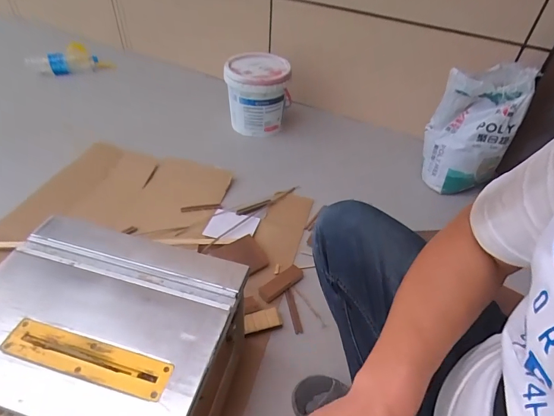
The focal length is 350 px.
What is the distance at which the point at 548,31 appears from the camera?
1176 mm

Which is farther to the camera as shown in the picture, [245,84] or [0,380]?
[245,84]

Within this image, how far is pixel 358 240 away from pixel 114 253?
42.5 cm

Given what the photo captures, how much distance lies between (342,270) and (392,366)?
0.210 meters

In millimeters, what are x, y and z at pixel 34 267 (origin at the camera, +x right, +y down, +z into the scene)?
(-409, 100, 598)

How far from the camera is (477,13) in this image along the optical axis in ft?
3.722

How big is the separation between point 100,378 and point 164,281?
0.167 meters

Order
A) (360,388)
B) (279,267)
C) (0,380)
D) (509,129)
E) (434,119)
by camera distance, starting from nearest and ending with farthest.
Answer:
1. (360,388)
2. (0,380)
3. (279,267)
4. (509,129)
5. (434,119)

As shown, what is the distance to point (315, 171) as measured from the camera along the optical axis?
1.694 metres

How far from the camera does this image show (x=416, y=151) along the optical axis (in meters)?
1.499

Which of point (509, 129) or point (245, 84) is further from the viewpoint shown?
point (245, 84)

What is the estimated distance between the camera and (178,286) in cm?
58.9

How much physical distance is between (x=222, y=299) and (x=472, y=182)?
102.8 centimetres

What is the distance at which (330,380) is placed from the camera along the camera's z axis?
753mm

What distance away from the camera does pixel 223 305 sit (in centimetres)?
57.0

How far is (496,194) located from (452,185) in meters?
0.951

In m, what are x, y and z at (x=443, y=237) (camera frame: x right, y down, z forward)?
(0.203, 0.036, 0.433)

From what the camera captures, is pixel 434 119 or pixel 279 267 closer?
pixel 279 267

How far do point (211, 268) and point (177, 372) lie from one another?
0.575 ft

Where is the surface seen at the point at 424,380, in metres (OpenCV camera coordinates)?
(0.144, 0.169, 0.347)

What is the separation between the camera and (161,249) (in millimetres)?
650

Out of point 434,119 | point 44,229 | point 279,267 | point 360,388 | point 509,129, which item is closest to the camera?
point 360,388

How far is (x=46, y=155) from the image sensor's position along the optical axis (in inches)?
56.77
